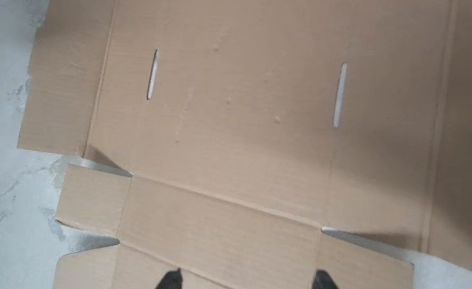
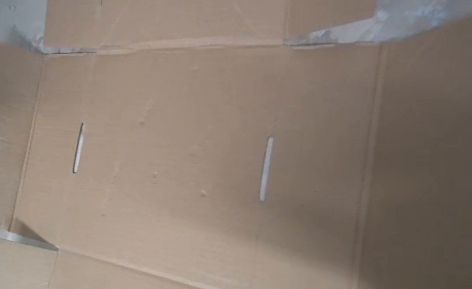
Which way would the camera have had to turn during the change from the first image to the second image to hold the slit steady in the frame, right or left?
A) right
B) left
B)
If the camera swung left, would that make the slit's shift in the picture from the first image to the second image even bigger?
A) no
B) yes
A)
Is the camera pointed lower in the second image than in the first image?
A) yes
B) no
B)
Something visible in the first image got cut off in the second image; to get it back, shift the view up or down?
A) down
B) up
A)
